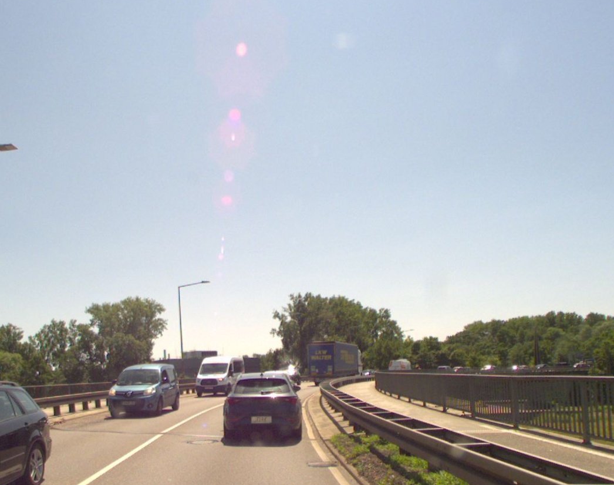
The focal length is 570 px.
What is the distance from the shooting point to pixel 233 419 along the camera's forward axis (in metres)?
11.1

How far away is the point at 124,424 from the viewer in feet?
50.2

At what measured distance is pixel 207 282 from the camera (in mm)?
45346

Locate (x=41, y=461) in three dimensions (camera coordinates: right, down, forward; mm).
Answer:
(-3595, 2859, 6861)

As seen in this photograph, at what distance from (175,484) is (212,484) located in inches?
21.3

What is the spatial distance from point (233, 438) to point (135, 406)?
7.67 meters

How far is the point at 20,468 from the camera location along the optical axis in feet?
24.3

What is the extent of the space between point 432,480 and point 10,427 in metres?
4.97

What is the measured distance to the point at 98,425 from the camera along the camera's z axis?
15.2m

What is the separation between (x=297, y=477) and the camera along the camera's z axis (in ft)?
24.7

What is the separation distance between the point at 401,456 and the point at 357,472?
2.11ft

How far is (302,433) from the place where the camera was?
12.1 meters

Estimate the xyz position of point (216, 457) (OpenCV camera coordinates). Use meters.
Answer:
(-1.60, 3.72, 9.53)

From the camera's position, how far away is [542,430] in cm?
1040

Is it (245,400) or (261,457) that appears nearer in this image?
(261,457)

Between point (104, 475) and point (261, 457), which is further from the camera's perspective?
point (261, 457)

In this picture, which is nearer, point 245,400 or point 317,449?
point 317,449

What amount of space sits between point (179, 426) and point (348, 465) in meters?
7.65

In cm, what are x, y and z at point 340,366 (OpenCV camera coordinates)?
(296, 1155, 5386)

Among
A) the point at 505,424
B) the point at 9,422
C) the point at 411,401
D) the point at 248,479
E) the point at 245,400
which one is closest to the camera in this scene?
the point at 9,422

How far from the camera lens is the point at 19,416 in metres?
6.94

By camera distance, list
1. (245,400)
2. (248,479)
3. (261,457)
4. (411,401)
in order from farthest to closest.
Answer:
(411,401) → (245,400) → (261,457) → (248,479)

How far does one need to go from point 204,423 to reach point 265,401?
5.27m
